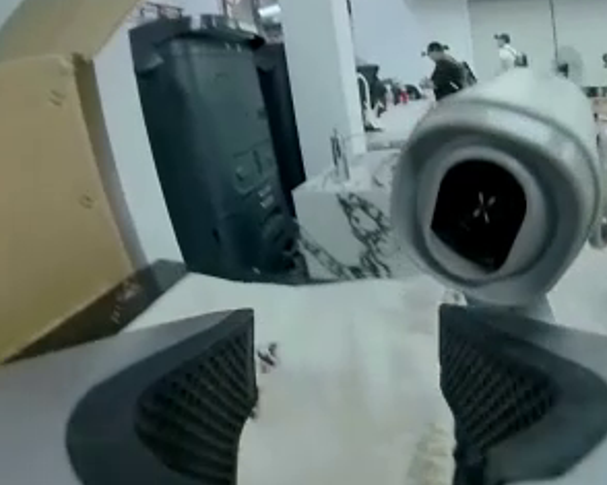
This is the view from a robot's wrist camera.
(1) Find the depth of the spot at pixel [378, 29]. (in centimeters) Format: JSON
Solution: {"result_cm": 454.8}
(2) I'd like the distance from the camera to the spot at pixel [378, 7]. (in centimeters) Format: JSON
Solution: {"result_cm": 434.6}
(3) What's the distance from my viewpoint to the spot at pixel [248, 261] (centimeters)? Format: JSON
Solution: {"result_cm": 106.2}
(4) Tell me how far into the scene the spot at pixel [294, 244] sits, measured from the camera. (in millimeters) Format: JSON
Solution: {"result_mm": 1304}
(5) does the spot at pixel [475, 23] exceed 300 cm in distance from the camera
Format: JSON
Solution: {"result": true}
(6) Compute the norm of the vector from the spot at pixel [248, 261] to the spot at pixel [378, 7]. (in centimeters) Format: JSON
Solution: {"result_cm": 551.9}
